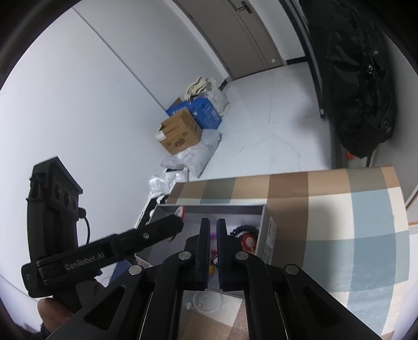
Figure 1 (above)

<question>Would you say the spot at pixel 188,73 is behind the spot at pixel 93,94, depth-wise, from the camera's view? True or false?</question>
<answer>true</answer>
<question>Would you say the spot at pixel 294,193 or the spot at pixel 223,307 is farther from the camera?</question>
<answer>the spot at pixel 294,193</answer>
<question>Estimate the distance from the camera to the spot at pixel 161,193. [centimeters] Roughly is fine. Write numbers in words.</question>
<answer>one hundred nine centimetres</answer>
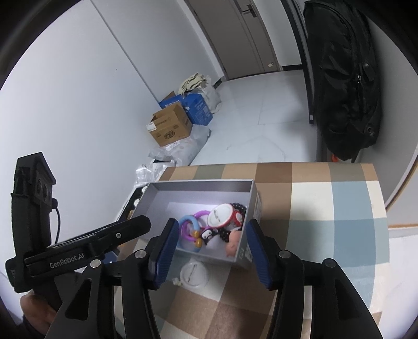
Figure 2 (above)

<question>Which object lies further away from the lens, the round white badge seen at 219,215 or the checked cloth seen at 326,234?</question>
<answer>the round white badge</answer>
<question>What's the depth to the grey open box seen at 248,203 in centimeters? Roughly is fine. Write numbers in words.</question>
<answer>sixteen centimetres</answer>
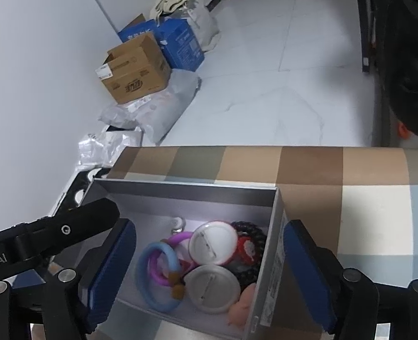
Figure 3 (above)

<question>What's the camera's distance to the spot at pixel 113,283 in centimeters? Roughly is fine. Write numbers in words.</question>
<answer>eight centimetres</answer>
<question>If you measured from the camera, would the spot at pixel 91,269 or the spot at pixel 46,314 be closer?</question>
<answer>the spot at pixel 46,314</answer>
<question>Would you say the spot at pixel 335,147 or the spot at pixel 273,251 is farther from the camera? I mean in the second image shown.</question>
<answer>the spot at pixel 335,147</answer>
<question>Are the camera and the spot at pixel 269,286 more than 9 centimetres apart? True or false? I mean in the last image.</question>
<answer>true</answer>
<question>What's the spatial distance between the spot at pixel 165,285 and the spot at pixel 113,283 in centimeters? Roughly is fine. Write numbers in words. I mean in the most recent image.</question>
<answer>thirteen centimetres</answer>
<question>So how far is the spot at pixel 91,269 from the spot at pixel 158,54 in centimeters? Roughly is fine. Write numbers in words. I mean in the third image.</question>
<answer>one hundred eleven centimetres</answer>
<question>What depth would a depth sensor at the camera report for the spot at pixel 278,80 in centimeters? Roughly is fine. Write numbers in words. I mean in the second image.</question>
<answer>one hundred fifty-one centimetres</answer>
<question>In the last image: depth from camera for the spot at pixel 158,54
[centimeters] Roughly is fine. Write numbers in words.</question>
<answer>one hundred three centimetres</answer>
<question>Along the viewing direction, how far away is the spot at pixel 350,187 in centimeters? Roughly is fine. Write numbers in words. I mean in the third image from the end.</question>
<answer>sixteen centimetres</answer>
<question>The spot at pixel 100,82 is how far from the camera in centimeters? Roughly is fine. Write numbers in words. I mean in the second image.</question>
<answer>seventy-two centimetres</answer>
